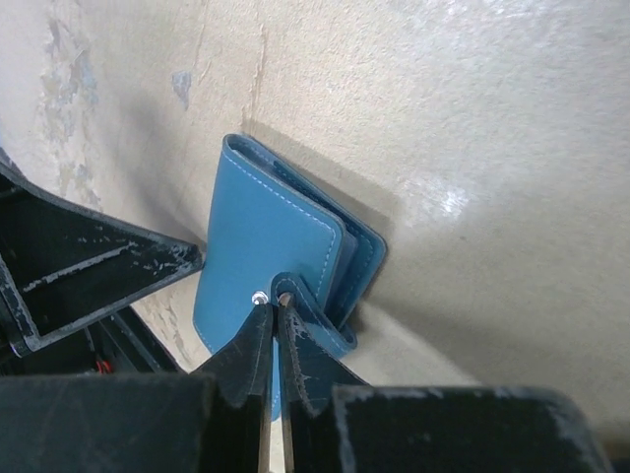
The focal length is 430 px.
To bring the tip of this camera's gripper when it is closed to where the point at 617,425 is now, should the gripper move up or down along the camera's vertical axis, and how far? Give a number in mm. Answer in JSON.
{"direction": "down", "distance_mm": 21}

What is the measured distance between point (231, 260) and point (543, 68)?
5.19 inches

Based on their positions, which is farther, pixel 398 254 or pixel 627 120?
pixel 398 254

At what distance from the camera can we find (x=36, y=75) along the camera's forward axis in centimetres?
32.2

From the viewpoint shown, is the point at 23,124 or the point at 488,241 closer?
the point at 488,241

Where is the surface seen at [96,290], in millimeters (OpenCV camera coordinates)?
(-95, 23, 178)

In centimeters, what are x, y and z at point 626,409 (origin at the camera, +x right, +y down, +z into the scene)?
(7.9, 4.4, 11.4)

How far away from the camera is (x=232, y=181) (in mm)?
170

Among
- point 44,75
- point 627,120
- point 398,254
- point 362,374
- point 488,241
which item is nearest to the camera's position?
point 627,120

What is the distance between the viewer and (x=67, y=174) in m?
0.334

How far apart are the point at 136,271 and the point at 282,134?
9.0 centimetres

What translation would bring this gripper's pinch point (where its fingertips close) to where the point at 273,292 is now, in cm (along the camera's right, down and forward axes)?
(-0.2, -0.8, 0.9)

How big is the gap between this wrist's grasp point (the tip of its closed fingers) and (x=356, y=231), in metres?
0.041

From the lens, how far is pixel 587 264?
0.111 m

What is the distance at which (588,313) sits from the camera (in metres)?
0.114

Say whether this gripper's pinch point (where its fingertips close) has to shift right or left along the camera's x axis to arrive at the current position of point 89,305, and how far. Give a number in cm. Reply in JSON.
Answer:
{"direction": "left", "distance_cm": 8.4}

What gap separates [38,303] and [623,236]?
0.641ft

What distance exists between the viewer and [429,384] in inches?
5.98

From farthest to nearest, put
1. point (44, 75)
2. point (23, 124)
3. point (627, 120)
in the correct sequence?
point (23, 124), point (44, 75), point (627, 120)

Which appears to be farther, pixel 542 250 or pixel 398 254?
pixel 398 254

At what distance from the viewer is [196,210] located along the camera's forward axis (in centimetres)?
22.1

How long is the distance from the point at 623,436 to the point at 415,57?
0.116 m

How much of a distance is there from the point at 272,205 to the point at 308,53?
54 mm

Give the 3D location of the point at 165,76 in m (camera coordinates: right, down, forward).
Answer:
(-0.075, -0.080, 0.208)

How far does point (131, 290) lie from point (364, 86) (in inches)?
5.14

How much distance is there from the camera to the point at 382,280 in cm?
15.4

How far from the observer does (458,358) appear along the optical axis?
142mm
